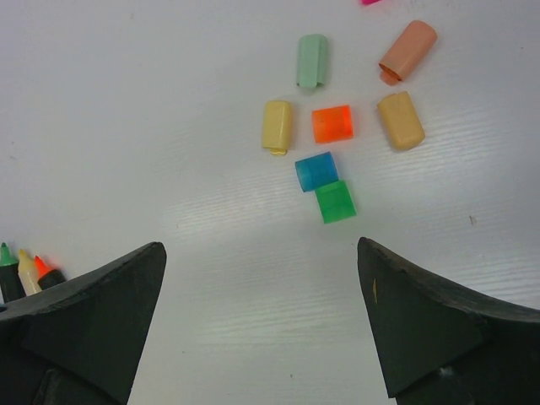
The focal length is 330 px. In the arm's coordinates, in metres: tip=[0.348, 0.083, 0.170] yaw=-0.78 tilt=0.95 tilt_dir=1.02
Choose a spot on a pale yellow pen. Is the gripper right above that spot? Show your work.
Pale yellow pen: pixel (27, 267)
Spot straight below the gripper: (318, 233)
Offset right in the image ≈ -0.334 m
Offset up in the image ≈ -0.038 m
Image right, in the arm's axes = (cos(yaw), sin(yaw)) = (cos(-0.78), sin(-0.78)) = (0.711, -0.703)
Image up, in the arm's axes = (-sin(yaw), cos(yaw)) = (0.703, 0.711)
Move = offset right × image right + offset up × image up = -0.334 × (0.711, -0.703) + (-0.038) × (0.703, 0.711) = (-0.264, 0.208) m
Goal = tip + move = (0.348, 0.083) + (-0.264, 0.208) = (0.084, 0.291) m
Length of the move = √((-0.264)² + 0.208²) = 0.336 m
Lined up (within 0.02 m)? 0.336 ≥ 0.02, so no
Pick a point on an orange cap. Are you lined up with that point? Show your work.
Orange cap: pixel (332, 122)
Spot straight below the gripper: (318, 233)
Offset right in the image ≈ 0.017 m
Offset up in the image ≈ 0.090 m
Image right, in the arm's axes = (cos(yaw), sin(yaw)) = (cos(-0.78), sin(-0.78)) = (0.711, -0.703)
Image up, in the arm's axes = (-sin(yaw), cos(yaw)) = (0.703, 0.711)
Move = offset right × image right + offset up × image up = 0.017 × (0.711, -0.703) + 0.090 × (0.703, 0.711) = (0.075, 0.052) m
Goal = tip + move = (0.348, 0.083) + (0.075, 0.052) = (0.423, 0.135) m
Length of the move = √(0.075² + 0.052²) = 0.091 m
Lined up (within 0.02 m)? 0.091 ≥ 0.02, so no
